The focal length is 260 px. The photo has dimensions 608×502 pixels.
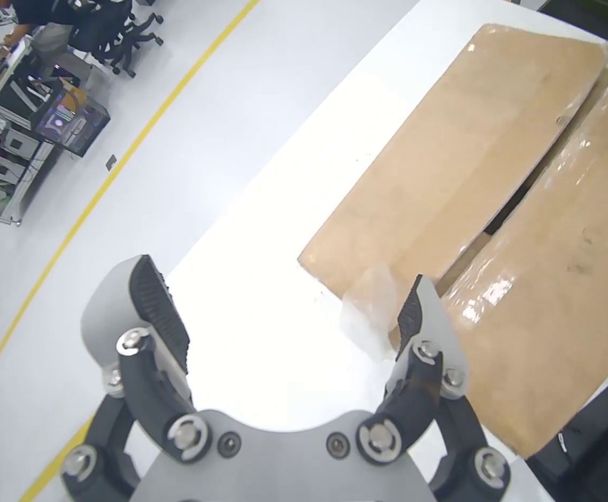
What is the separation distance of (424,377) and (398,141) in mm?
244

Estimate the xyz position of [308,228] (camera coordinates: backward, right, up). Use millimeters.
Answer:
(-464, 7, 39)

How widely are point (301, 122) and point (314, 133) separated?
943 mm

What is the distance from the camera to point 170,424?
6.0 cm

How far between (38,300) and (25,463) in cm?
128.6

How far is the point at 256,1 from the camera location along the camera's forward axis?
1809 millimetres

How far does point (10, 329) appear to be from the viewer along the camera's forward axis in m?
2.00

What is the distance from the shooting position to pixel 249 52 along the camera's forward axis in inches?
65.74

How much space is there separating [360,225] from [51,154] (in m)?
3.79

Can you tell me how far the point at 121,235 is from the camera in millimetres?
1681

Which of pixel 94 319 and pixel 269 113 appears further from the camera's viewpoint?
pixel 269 113

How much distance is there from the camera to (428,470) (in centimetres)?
30.8

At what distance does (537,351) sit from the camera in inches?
7.01

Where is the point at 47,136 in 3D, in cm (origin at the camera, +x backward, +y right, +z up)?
(-197.1, -222.1, 100.9)

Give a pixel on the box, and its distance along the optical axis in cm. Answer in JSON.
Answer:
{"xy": [450, 172], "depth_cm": 23.4}

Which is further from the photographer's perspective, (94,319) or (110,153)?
(110,153)

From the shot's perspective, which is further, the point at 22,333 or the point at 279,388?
the point at 22,333

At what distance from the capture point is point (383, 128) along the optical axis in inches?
17.95
